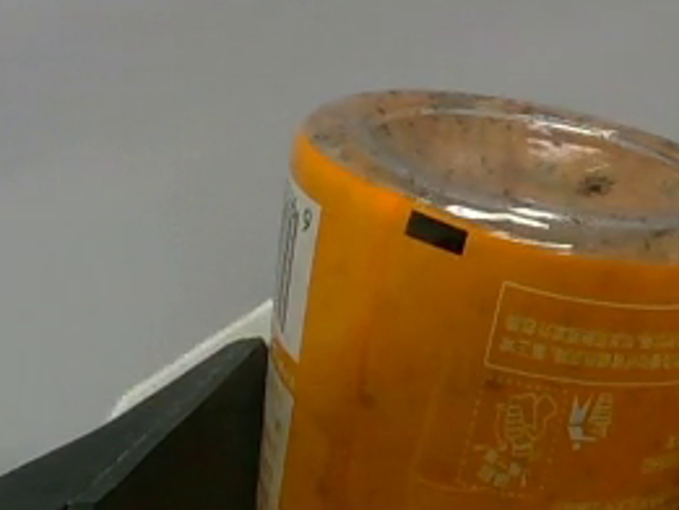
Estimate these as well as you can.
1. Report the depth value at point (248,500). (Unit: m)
~0.138 meters
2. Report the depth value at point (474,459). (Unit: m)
~0.108 meters
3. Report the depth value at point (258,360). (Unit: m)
~0.142 meters
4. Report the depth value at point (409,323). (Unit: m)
~0.106 meters
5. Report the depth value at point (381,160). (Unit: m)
~0.113 meters
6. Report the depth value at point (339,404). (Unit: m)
~0.114 meters
